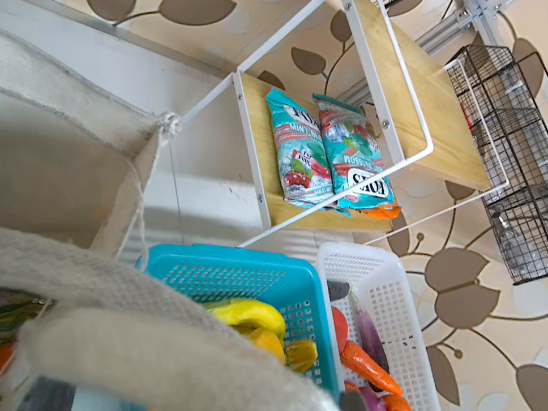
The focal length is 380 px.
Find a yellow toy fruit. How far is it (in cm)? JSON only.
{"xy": [239, 313], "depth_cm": 47.2}
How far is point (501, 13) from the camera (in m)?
0.759
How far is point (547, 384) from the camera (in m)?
0.666
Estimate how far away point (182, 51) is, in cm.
67.2
